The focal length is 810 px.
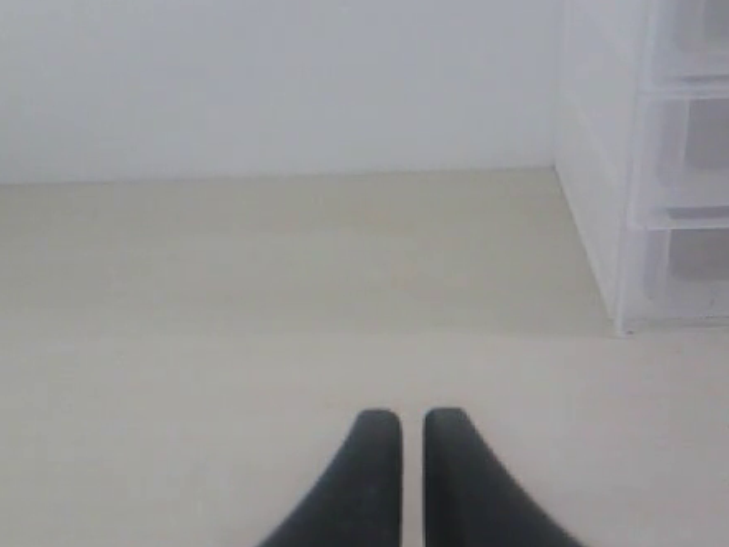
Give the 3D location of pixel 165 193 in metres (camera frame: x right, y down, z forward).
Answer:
(-0.163, -0.066, 0.683)

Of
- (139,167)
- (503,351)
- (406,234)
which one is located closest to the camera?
(503,351)

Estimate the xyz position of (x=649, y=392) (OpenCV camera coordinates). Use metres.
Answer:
(0.148, 0.062, 0.416)

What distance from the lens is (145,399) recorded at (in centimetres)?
44.6

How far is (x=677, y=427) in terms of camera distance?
392 mm

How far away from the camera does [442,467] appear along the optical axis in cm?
9.5

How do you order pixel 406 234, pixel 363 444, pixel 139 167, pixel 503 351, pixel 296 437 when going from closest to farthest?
pixel 363 444, pixel 296 437, pixel 503 351, pixel 406 234, pixel 139 167

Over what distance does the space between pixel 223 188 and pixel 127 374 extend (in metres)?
0.253

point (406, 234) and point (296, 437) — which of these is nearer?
point (296, 437)

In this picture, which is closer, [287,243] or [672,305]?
[672,305]

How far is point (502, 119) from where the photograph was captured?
65.4 cm

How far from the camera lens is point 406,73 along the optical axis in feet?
2.103

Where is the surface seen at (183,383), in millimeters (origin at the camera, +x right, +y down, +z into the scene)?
(-99, 61, 455)

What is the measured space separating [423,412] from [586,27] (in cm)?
27.4

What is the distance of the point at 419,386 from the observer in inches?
17.15

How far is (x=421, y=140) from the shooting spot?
0.669m

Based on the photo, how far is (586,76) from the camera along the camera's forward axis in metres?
0.522

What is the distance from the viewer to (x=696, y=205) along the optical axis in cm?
42.7

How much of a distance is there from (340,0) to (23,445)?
1.257 ft

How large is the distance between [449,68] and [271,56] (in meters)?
0.140

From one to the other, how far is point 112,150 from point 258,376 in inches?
12.82

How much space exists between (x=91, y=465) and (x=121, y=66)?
1.198 feet

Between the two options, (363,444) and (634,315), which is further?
(634,315)
